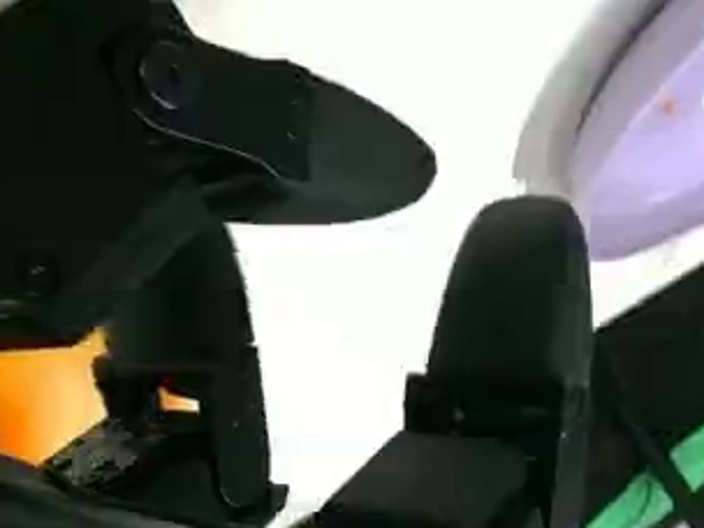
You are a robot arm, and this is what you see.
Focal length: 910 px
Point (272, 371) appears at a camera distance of 35.3 cm.
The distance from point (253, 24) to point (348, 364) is 21.2 cm.
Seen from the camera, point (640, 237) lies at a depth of 37.9 cm.
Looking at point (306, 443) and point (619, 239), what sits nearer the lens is point (619, 239).
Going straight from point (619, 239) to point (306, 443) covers 18.3 cm.
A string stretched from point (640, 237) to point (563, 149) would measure 8.0 cm.
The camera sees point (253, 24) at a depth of 19.8 cm.
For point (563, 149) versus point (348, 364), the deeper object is point (348, 364).
